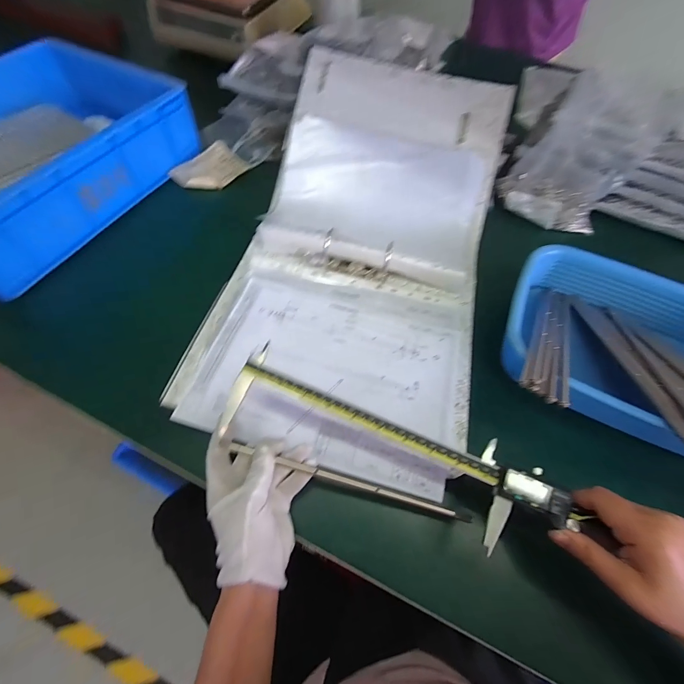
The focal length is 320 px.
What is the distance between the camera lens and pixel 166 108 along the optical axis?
496 millimetres

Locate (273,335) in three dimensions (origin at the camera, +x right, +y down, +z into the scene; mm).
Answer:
(-87, -9, 407)

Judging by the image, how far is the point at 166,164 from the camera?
1.786ft

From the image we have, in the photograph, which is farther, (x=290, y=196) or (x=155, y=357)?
(x=155, y=357)

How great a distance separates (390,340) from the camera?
0.41 m

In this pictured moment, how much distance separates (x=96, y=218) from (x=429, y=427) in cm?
56.6

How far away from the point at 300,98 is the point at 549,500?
2.113ft

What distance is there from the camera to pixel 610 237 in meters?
0.58

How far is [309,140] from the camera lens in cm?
51.3

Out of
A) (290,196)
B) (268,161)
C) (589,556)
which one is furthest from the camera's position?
(268,161)

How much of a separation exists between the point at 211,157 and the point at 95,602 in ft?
3.56

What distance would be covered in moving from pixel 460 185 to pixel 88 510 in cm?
120.5

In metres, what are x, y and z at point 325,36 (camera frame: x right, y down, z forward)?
(-0.029, -0.519, 0.543)

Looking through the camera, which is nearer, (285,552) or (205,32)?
(285,552)

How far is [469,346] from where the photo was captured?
1.383 feet

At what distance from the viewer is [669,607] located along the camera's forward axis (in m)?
0.23

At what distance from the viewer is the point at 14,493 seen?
872mm

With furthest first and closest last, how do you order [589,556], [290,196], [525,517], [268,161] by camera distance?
1. [268,161]
2. [290,196]
3. [525,517]
4. [589,556]

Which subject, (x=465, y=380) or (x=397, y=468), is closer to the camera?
(x=397, y=468)

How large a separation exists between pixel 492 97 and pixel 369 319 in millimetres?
429

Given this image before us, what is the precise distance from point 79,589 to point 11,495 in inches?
12.59

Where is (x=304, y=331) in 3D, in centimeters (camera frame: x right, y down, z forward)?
(-4.9, -1.4, 41.4)

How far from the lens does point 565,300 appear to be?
0.45m
